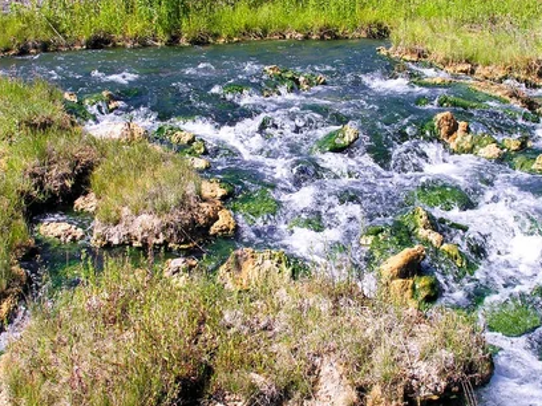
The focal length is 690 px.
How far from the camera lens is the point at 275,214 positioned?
335 inches

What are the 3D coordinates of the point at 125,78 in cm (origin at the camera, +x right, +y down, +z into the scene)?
(-295, -252, 1403)

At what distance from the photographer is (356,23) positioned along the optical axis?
18.9 metres

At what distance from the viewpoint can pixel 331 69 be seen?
14.8 m

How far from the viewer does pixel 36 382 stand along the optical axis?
5.00 m

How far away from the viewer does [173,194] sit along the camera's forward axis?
26.4ft

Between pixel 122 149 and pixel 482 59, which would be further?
pixel 482 59

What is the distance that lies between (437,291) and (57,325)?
3.60 meters

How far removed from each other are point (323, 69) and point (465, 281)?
28.3ft

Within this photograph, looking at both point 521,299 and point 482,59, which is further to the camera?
point 482,59

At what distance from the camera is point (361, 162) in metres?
10.0

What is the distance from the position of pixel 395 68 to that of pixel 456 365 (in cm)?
1015

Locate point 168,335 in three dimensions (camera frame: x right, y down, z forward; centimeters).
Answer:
(-79, 101, 531)

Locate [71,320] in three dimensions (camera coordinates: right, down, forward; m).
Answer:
(-1.58, 0.93, 5.52)

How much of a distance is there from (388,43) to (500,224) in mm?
10659

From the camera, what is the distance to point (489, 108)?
1189 cm

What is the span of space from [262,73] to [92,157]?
5.77 m

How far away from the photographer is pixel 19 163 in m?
8.75

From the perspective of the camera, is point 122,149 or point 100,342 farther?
point 122,149

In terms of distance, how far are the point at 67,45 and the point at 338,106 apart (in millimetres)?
8834

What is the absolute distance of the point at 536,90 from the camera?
526 inches

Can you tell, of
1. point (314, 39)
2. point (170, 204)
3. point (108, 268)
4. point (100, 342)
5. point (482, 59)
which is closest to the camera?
point (100, 342)

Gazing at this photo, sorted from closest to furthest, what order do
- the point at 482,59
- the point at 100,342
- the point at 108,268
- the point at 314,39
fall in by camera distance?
the point at 100,342, the point at 108,268, the point at 482,59, the point at 314,39
